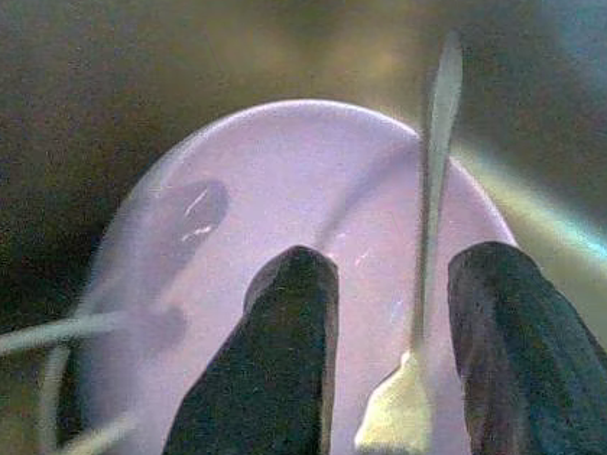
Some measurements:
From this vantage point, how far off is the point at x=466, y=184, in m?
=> 0.227 m
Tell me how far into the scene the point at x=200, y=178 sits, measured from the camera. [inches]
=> 7.2 in
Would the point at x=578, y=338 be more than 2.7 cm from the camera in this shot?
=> Yes
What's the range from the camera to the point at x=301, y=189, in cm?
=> 19.9 cm
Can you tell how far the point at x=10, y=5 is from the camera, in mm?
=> 151 mm
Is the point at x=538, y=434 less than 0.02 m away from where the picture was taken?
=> No
